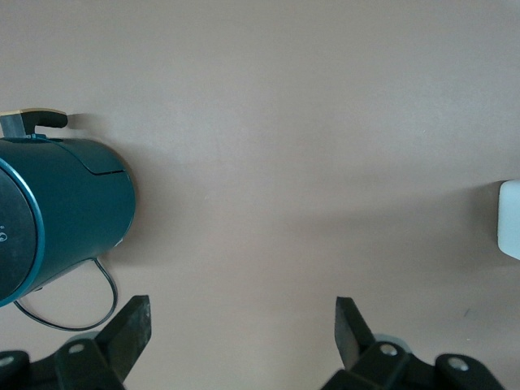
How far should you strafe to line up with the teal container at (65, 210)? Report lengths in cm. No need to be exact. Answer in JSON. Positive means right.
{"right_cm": -25}
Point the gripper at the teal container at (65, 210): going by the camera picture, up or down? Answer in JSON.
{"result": "up"}
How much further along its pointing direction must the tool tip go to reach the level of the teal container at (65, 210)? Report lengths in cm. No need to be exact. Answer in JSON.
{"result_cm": 25}
